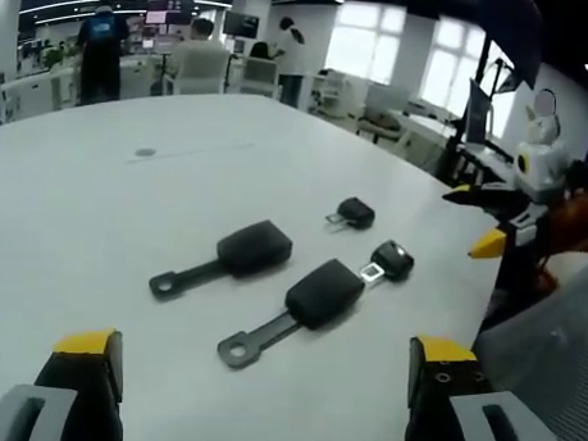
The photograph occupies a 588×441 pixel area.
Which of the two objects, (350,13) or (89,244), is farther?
(350,13)

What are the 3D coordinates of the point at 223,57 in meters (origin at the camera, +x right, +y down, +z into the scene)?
(-0.546, -1.345, 1.883)

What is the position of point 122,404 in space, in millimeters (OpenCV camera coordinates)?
(-120, 140, 136)

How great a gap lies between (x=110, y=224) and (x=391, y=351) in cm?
35.2

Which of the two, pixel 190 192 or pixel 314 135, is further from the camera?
pixel 314 135

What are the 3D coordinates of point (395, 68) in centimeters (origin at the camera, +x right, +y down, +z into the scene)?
(211.7, -296.0, 454.2)

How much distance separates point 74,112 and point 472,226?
1141mm

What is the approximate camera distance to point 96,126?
0.519m

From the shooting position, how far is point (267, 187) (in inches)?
17.59

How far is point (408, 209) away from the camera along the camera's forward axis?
0.517 m

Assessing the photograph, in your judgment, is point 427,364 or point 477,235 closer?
point 427,364

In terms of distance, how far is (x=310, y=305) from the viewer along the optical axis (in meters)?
0.245

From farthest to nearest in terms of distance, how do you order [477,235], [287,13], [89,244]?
[287,13] > [477,235] > [89,244]

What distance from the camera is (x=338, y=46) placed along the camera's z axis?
16.533 feet

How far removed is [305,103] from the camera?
4450 millimetres

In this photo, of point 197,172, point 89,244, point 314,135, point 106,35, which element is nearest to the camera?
point 89,244

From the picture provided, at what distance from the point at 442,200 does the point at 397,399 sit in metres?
0.550

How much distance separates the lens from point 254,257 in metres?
0.278

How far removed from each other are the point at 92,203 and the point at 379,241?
0.421 m

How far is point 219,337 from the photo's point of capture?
8.43 inches

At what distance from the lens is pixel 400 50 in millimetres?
4370

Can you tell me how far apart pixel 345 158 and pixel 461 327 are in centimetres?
49.9

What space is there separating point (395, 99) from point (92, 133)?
413.0 cm
